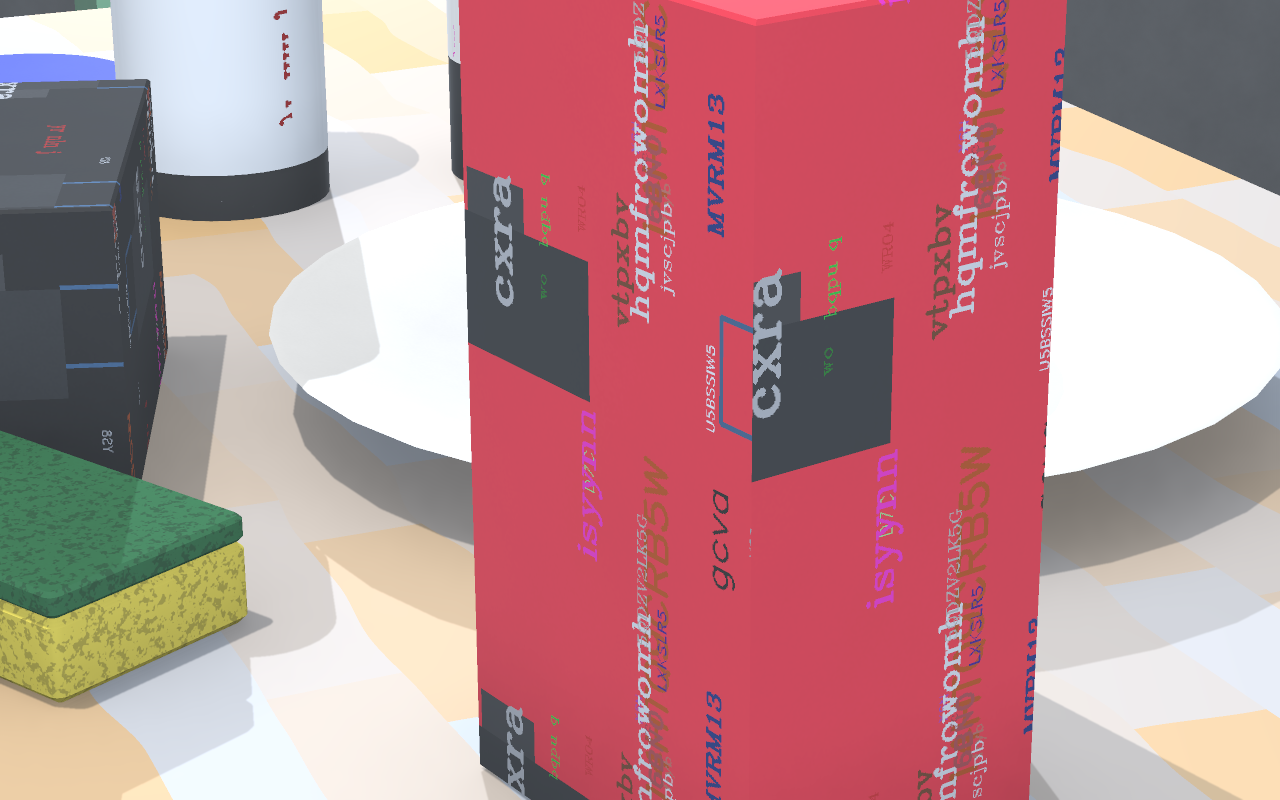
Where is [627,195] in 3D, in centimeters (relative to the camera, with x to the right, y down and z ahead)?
(-0.2, -3.5, 48.5)

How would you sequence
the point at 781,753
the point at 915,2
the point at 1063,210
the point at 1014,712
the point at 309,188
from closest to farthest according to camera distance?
the point at 915,2, the point at 781,753, the point at 1014,712, the point at 1063,210, the point at 309,188

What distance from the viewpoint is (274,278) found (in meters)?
0.864

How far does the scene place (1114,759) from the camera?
1.878 feet

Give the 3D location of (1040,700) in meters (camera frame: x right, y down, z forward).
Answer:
(0.083, 0.062, 0.597)

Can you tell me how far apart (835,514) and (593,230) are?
0.064 m

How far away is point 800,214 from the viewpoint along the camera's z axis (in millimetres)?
463

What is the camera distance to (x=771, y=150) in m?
0.455

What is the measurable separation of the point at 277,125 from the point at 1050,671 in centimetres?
39.5

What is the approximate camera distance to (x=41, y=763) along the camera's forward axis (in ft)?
1.881

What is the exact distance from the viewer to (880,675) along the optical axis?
1.655ft

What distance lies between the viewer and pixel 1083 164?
97.6 cm

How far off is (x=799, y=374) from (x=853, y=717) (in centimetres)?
6.8

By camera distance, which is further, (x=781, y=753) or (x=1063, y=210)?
(x=1063, y=210)

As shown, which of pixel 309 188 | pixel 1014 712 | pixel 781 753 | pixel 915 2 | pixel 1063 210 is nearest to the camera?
pixel 915 2

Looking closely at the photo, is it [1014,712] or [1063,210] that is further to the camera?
[1063,210]

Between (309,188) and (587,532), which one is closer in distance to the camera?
(587,532)

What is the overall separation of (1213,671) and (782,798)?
14.8 cm

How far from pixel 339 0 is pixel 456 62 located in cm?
28.3

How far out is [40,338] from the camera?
673mm

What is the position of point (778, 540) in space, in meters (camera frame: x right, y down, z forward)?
(0.023, 0.024, 0.481)

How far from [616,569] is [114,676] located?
145mm

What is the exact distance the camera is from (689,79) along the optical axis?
1.521 ft
